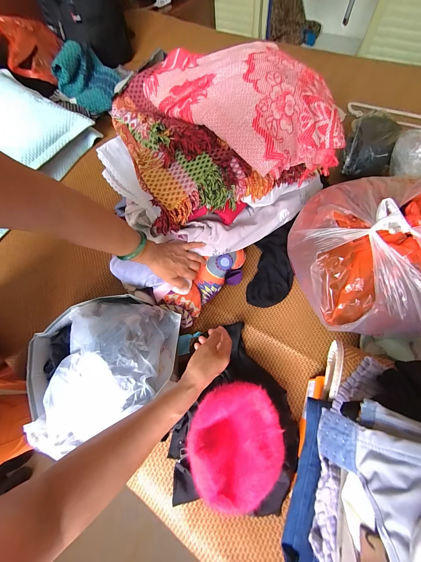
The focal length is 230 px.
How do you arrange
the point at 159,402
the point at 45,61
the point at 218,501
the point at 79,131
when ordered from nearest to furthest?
1. the point at 159,402
2. the point at 218,501
3. the point at 79,131
4. the point at 45,61

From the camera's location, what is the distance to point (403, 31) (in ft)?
4.390

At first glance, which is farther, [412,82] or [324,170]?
[412,82]

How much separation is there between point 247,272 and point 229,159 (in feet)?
1.018

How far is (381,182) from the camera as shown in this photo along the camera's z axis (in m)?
0.497

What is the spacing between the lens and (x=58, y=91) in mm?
1038

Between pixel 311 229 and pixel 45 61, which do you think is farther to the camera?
pixel 45 61

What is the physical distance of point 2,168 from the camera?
23.7 cm

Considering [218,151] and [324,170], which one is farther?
[324,170]

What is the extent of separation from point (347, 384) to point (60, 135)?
45.84 inches

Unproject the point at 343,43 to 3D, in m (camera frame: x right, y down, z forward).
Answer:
(0.998, -1.782, 1.713)

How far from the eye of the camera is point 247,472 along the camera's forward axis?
0.405 meters

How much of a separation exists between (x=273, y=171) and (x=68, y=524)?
0.571 meters

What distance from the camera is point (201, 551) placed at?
42.5cm

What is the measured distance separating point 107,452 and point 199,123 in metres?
0.581

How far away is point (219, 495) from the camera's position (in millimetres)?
394

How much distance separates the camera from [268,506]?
413 millimetres

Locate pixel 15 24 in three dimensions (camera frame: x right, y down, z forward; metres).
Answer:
(-0.893, -1.171, 1.043)

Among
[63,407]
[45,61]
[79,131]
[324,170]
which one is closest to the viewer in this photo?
[63,407]

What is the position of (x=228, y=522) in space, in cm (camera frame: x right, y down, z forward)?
(3.4, 46.0, 43.4)

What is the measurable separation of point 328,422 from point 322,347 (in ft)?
0.966

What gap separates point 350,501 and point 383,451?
0.097m

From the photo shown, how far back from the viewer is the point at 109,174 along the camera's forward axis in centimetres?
58.6
